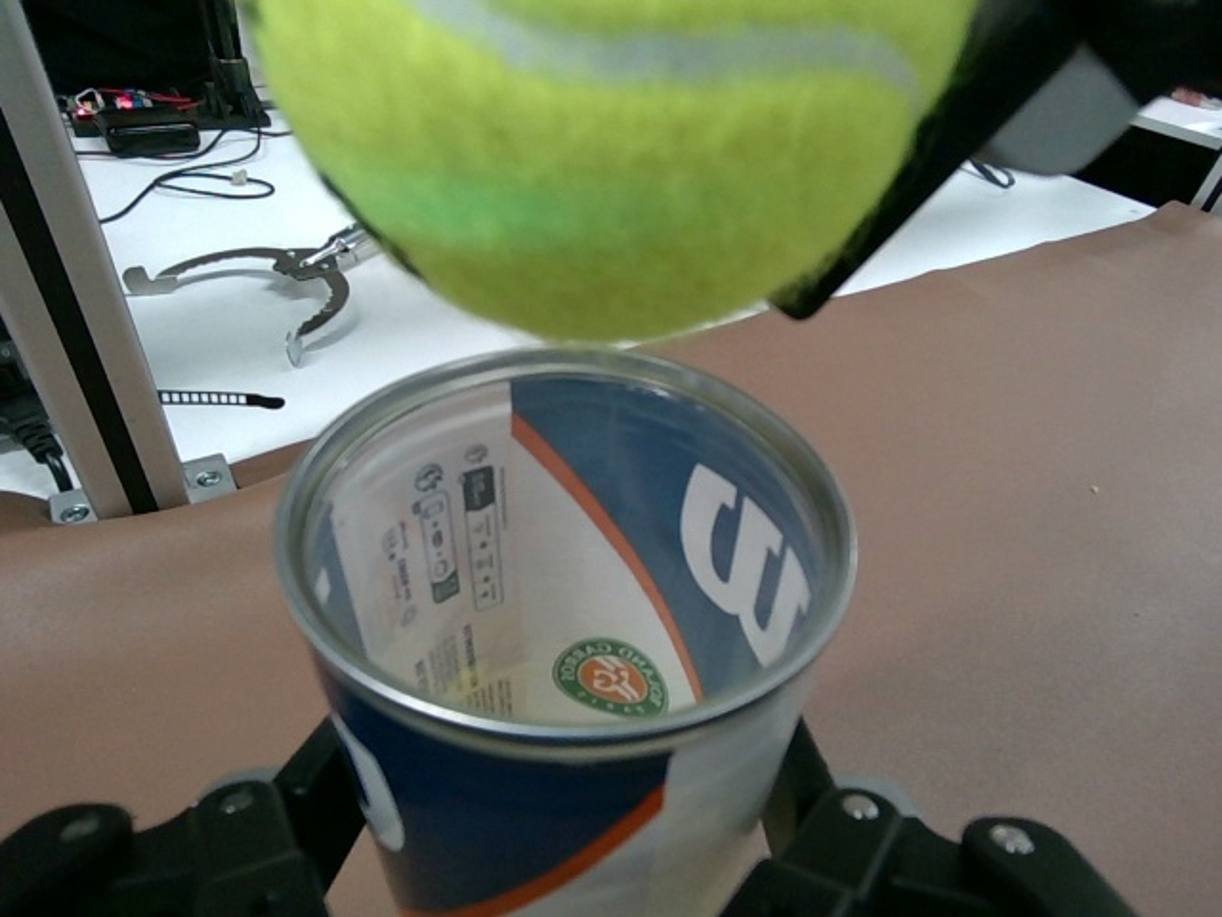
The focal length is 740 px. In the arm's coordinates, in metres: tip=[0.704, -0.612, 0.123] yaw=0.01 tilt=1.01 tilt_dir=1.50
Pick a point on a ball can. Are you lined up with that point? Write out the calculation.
Ball can: pixel (575, 631)
Where the gripper would land if lowered straight down: (570, 746)
Gap right in the image: about -0.001 m
Gap up in the image: about 0.020 m
Image right, in the arm's axes = (cos(yaw), sin(yaw)) = (cos(0.01), sin(0.01)) = (1.000, 0.010)
Image up, in the arm's axes = (-sin(yaw), cos(yaw)) = (-0.010, 1.000)
Move = gap right * image right + gap up * image up = -0.001 * (1.000, 0.010) + 0.020 * (-0.010, 1.000) = (-0.001, 0.020) m
Target = tip + move = (0.704, -0.612) + (-0.001, 0.020) = (0.703, -0.592) m
Distance to move = sqrt((-0.001)^2 + 0.020^2) = 0.02002 m
Lined up (within 0.02 m)? 0.02002 >= 0.02, so no
